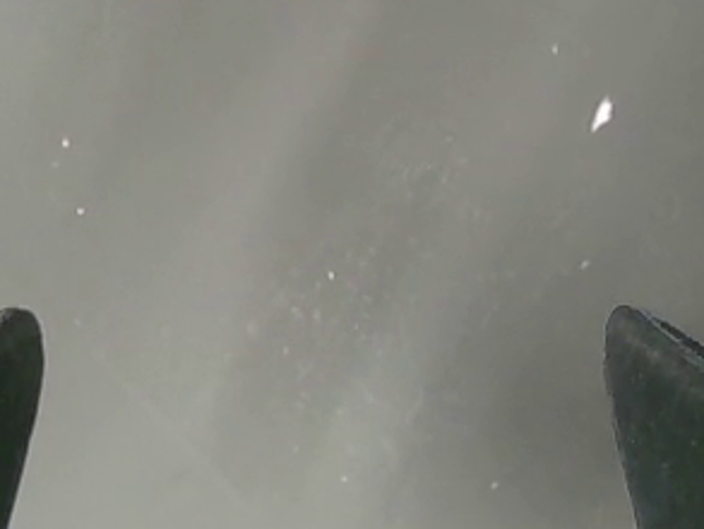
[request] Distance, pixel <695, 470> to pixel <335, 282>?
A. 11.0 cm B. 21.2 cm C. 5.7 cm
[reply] A
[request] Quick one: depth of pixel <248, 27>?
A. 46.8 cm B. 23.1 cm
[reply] B
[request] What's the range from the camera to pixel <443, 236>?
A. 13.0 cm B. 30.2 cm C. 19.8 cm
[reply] C
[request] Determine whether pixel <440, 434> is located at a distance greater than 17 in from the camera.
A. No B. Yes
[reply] A
